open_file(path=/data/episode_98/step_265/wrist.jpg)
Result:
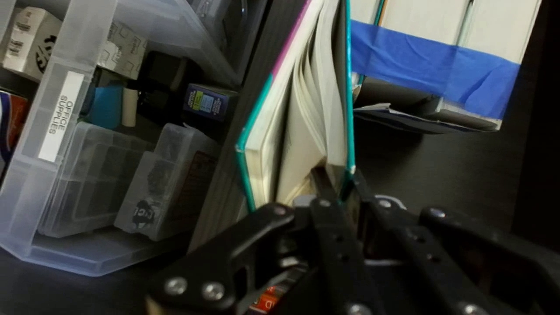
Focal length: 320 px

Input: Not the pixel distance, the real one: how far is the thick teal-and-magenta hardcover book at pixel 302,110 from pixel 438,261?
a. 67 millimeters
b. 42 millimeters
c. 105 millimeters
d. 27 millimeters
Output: c
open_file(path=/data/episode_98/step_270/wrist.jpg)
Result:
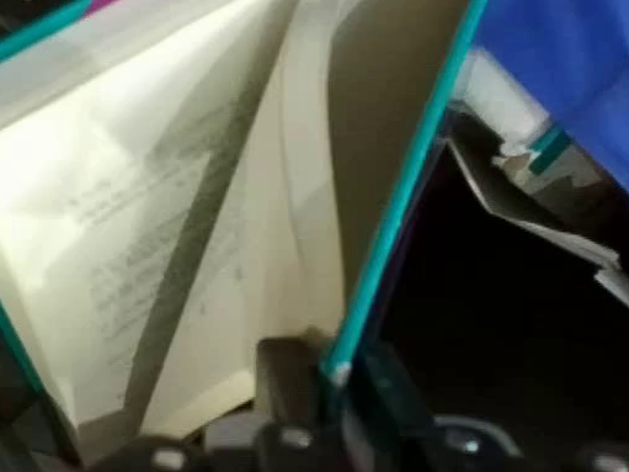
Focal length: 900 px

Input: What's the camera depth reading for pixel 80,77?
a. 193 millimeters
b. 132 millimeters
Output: a
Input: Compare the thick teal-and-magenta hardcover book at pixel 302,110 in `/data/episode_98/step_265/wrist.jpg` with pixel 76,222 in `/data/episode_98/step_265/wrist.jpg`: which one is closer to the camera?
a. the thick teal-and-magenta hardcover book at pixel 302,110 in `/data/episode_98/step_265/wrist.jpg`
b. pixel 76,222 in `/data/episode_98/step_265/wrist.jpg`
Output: a
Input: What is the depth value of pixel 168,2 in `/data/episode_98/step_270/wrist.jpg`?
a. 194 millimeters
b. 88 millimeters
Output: a
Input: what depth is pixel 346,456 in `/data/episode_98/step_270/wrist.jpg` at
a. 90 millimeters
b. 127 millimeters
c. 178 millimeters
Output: b
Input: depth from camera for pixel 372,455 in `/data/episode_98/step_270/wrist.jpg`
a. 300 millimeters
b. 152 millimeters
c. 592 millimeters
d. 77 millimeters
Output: b
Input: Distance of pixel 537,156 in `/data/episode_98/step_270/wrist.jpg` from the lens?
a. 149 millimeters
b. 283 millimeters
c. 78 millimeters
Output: b
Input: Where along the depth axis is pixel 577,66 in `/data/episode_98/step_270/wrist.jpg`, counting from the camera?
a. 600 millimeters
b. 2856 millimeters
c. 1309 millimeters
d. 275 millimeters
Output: d
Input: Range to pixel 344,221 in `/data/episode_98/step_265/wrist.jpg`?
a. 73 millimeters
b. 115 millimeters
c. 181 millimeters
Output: b
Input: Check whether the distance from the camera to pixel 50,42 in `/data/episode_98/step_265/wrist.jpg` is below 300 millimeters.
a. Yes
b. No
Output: b
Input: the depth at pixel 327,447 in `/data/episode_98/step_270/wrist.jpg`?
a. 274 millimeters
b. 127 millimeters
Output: b
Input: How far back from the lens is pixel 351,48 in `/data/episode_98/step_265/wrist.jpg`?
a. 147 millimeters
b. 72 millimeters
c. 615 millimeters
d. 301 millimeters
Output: d
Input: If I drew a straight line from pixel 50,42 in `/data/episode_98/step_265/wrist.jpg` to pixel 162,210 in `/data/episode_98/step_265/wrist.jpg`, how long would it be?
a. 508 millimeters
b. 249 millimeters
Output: b
